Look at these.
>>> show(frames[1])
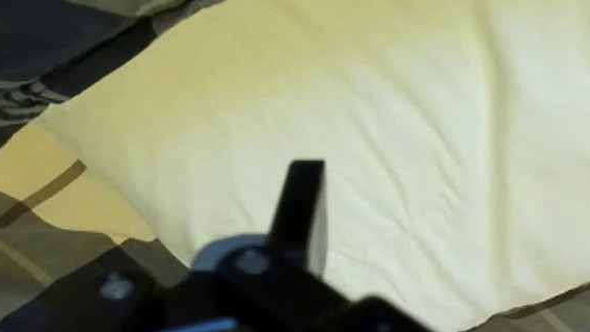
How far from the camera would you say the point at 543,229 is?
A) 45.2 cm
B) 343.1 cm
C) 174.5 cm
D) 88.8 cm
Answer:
A
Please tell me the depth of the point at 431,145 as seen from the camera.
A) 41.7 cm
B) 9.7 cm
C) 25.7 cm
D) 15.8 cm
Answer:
A
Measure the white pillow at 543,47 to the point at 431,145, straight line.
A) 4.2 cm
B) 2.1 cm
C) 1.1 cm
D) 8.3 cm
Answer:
D
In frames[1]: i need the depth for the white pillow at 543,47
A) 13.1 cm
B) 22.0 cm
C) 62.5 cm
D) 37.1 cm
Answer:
D
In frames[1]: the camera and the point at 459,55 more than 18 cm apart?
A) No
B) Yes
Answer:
B
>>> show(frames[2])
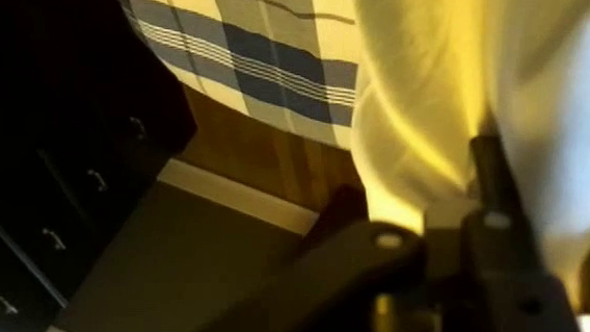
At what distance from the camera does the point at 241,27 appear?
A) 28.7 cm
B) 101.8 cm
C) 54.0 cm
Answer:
B
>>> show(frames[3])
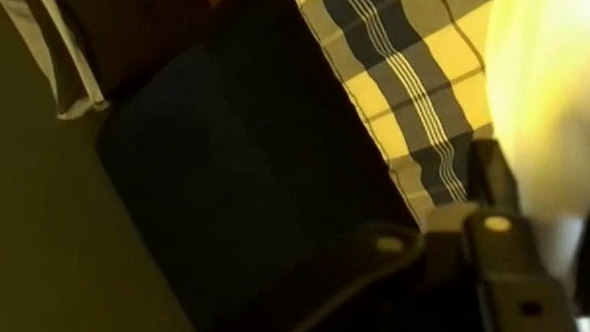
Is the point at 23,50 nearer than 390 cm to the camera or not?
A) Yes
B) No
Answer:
A
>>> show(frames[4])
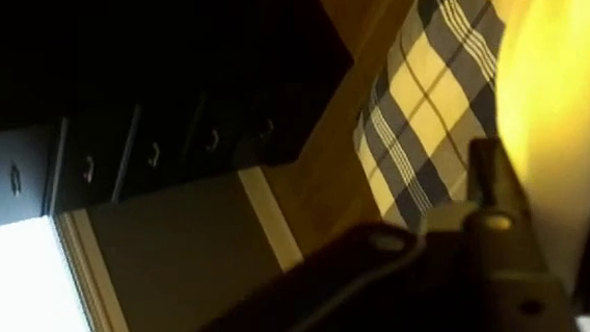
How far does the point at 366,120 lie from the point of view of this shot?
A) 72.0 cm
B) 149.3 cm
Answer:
B
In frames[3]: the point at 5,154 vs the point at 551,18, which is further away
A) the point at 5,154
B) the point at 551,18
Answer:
A
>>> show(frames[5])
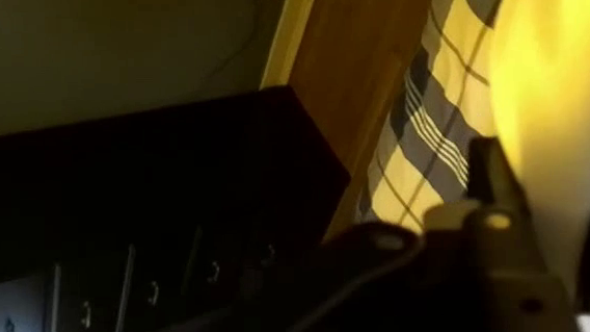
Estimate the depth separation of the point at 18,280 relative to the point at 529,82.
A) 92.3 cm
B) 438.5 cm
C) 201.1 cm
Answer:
C
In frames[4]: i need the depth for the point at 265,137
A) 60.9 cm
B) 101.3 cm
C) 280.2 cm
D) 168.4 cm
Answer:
C
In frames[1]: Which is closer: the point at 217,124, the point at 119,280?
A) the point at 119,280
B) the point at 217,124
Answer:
A
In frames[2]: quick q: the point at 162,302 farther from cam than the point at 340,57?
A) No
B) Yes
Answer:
B
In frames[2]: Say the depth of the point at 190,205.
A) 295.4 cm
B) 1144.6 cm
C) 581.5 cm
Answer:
A
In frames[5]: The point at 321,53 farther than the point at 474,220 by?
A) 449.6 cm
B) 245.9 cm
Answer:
B
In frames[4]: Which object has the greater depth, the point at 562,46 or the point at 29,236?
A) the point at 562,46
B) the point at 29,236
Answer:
B
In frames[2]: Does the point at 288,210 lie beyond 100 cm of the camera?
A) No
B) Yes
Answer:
B
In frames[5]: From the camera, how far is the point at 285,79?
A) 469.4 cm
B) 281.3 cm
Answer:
B
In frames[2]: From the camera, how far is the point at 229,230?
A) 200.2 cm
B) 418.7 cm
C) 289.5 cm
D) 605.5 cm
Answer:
C
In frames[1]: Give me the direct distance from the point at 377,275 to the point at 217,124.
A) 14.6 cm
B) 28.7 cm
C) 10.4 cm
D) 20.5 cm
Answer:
A
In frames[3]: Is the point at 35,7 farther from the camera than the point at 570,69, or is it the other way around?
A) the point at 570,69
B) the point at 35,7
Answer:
B
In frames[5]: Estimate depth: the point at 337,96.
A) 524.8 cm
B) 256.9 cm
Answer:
B
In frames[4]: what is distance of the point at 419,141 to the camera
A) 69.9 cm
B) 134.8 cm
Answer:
B
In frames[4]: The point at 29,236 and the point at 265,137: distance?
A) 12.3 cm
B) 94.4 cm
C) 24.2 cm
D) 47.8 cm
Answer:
B
